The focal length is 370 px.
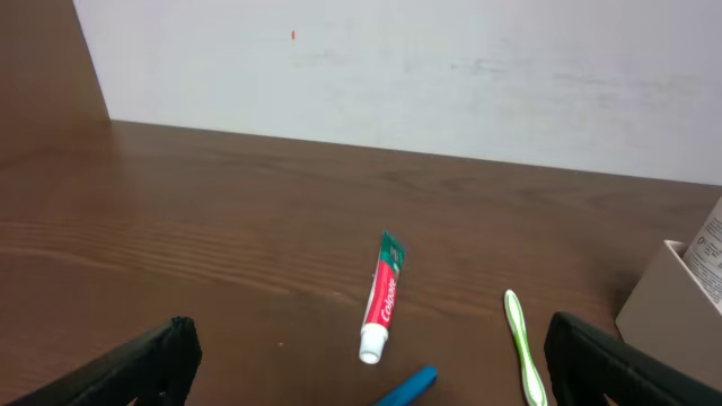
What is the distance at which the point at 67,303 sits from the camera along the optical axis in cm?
30.8

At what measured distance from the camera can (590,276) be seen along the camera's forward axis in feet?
1.225

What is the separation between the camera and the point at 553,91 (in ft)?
1.754

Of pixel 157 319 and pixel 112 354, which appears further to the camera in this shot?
pixel 157 319

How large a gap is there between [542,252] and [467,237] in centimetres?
8.2

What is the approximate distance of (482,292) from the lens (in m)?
0.347

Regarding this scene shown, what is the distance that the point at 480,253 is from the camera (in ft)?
1.306

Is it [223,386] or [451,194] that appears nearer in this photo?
[223,386]

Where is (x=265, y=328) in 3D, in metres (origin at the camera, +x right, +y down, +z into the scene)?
(-0.081, 0.102, 0.299)

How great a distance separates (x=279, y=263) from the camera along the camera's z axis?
367mm

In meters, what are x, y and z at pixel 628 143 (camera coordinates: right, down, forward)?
(0.408, -0.093, 0.559)

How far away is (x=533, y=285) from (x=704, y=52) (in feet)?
1.376

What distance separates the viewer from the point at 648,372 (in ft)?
0.197

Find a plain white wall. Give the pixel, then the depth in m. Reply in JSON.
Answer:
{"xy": [452, 68], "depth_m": 0.537}

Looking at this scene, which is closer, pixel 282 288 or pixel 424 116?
pixel 282 288

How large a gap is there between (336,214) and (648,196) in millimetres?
458

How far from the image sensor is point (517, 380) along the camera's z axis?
27.0 cm

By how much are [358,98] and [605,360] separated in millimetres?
555
